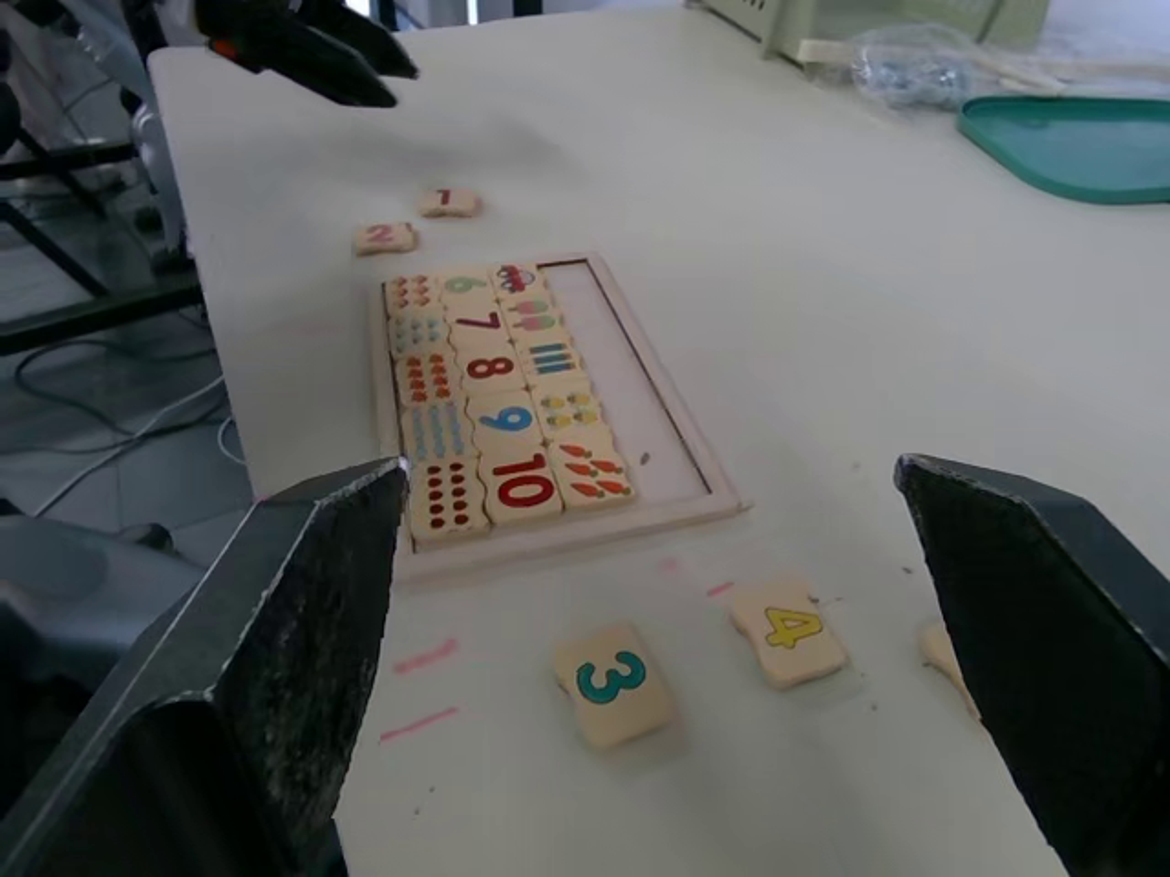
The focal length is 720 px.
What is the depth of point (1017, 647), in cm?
7.4
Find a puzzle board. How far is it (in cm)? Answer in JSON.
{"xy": [587, 357], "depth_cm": 33.5}
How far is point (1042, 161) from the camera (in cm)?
50.3
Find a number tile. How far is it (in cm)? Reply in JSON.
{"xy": [607, 671], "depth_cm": 22.0}
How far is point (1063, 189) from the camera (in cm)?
46.7
